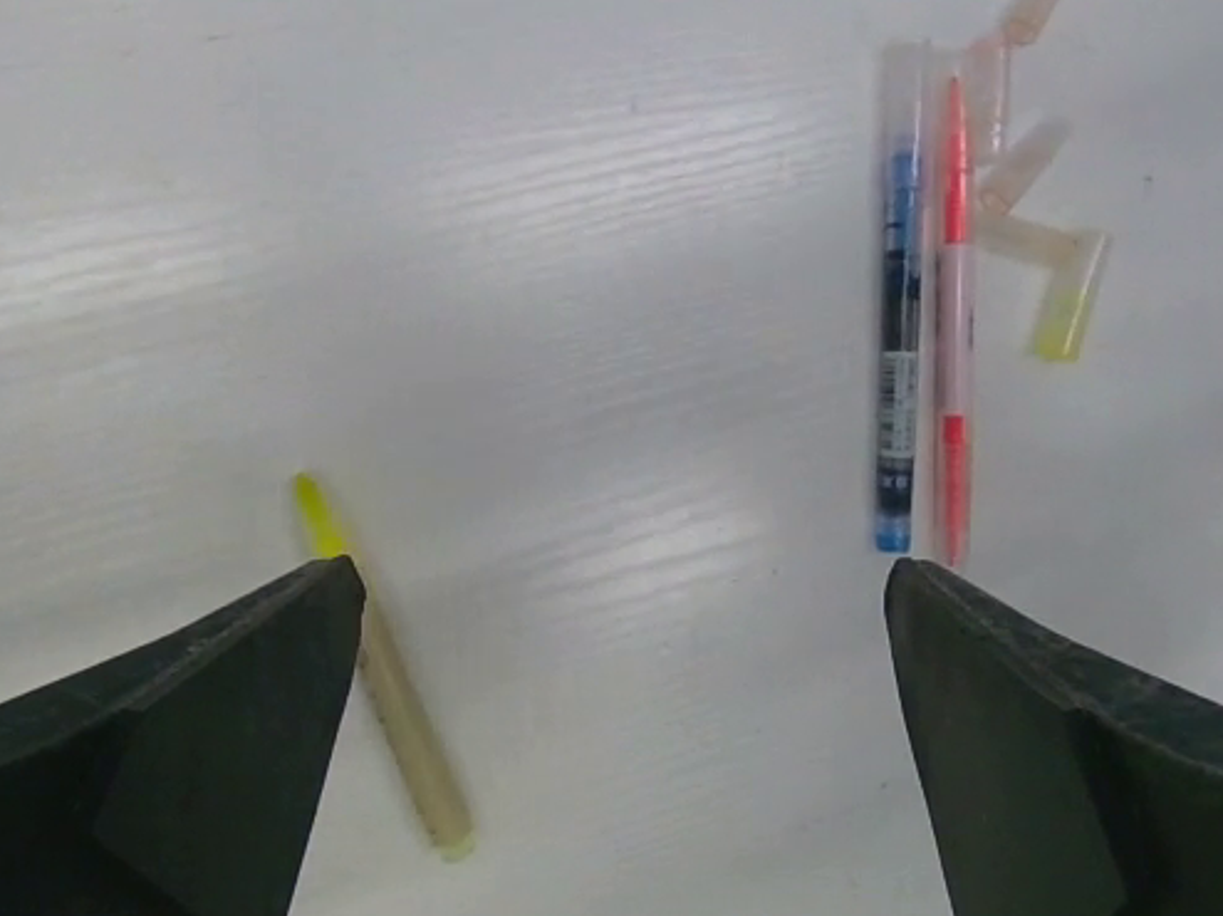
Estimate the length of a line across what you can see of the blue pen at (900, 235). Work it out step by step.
Actual size ~ 14.0 cm
Edge pixels: (893, 551), (905, 43)
Size in the image = sqrt((905 - 893)**2 + (551 - 43)**2) = 508 px
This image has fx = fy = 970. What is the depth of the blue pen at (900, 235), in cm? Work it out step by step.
Distance from the camera = focal length * actual size / size in the image = 970 * 14.0 / 508 = 26.7 cm
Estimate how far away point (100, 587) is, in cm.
21.8
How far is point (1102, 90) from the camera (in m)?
0.285
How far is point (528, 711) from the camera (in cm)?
25.5
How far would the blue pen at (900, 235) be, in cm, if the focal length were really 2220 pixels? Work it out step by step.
Distance from the camera = focal length * actual size / size in the image = 2220 * 14.0 / 508 = 61.2 cm
